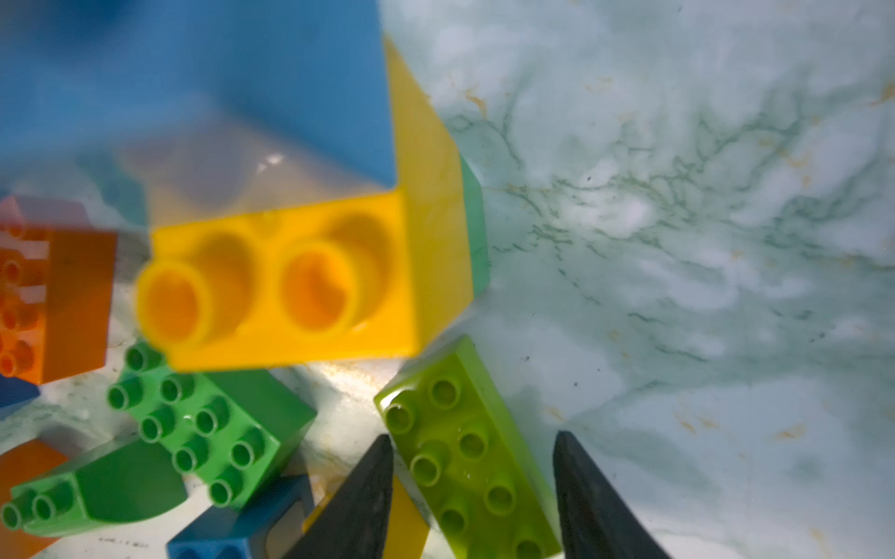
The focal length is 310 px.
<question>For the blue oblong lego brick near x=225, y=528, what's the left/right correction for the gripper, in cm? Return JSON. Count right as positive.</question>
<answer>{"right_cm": -8.0}</answer>
